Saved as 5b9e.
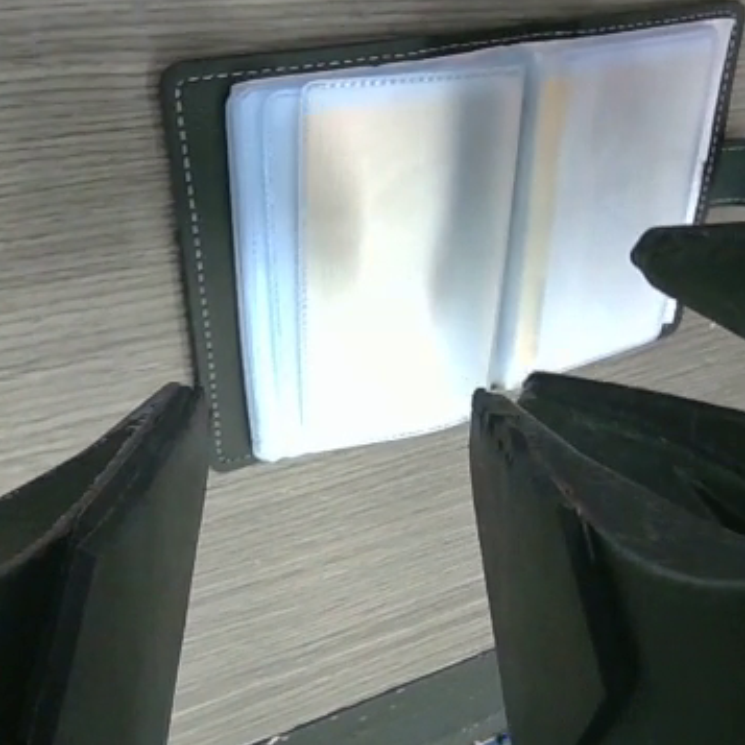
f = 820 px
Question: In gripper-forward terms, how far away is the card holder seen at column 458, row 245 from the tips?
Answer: Still 60 mm.

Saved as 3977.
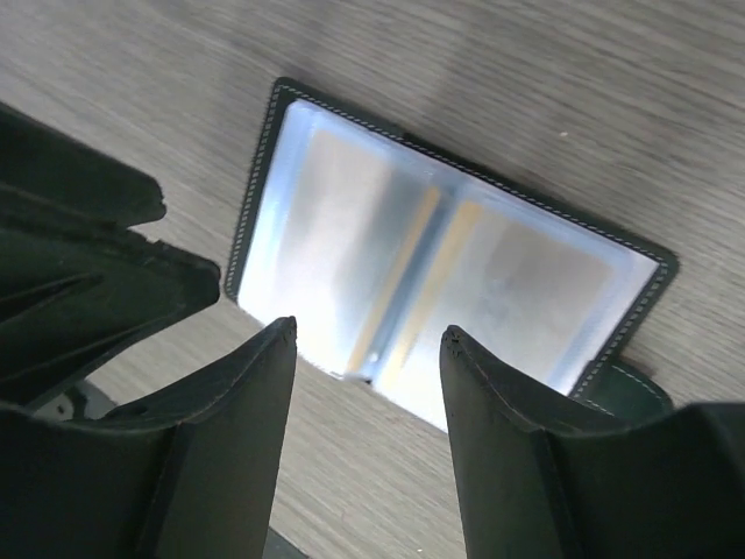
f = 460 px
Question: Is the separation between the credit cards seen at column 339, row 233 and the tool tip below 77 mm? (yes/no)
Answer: Yes

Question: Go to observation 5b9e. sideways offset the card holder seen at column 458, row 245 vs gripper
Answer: 30 mm to the right, approximately.

